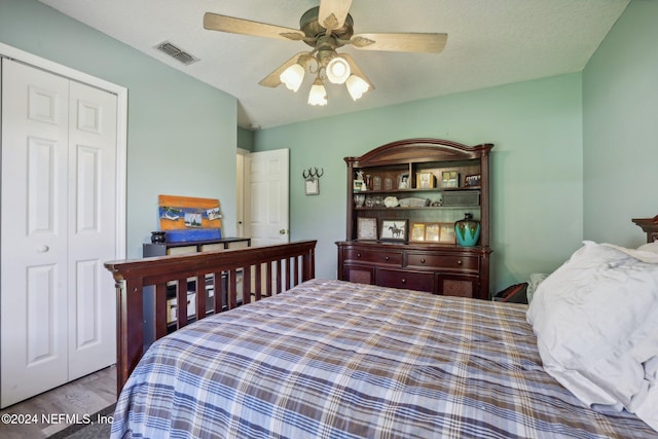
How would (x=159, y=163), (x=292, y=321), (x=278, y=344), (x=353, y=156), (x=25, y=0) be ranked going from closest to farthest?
(x=278, y=344), (x=292, y=321), (x=25, y=0), (x=159, y=163), (x=353, y=156)

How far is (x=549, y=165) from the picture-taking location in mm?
2859

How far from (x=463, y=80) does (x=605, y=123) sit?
1218mm

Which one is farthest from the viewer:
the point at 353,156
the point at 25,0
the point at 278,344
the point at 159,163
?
the point at 353,156

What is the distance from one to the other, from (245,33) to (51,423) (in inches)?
97.1

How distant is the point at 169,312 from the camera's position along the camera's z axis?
8.05ft

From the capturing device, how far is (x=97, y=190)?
223 cm

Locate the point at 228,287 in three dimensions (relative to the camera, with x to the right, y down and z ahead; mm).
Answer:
(-576, 390, 1683)

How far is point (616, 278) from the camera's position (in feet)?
2.84

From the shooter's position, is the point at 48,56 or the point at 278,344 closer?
the point at 278,344

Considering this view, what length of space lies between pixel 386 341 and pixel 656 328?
0.74 meters

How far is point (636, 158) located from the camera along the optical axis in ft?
5.88

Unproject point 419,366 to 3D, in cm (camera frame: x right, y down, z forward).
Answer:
(29, 46, 93)

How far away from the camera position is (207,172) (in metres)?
3.12

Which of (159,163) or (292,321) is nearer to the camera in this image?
(292,321)

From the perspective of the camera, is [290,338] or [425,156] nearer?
[290,338]

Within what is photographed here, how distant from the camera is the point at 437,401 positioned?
0.76m

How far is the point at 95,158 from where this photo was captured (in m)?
2.21

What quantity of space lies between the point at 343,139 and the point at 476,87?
1.60m

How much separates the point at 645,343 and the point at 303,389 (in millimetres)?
910

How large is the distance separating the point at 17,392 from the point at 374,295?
232 cm

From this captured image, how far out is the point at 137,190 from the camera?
8.14 ft

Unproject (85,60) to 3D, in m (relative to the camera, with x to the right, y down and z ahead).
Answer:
(-1.78, -1.17, 2.14)
